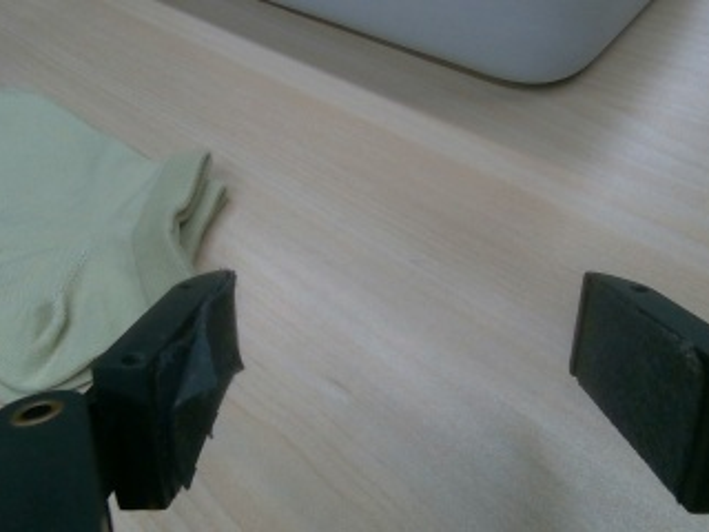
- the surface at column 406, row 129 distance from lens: 20.0 centimetres.
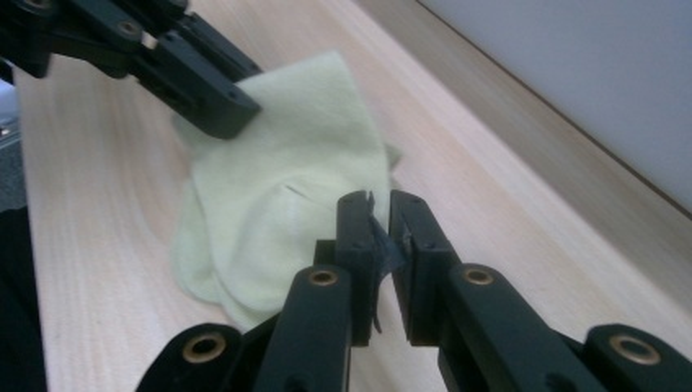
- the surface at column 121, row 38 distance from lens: 10.8 centimetres.
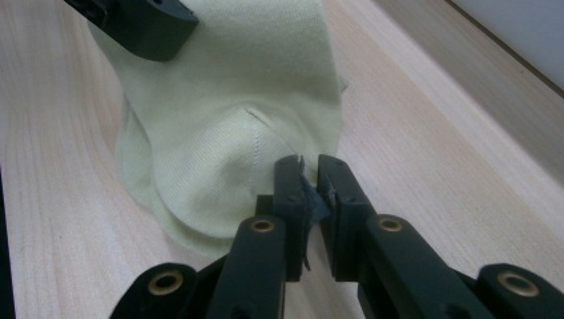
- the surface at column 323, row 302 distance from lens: 10.4 centimetres.
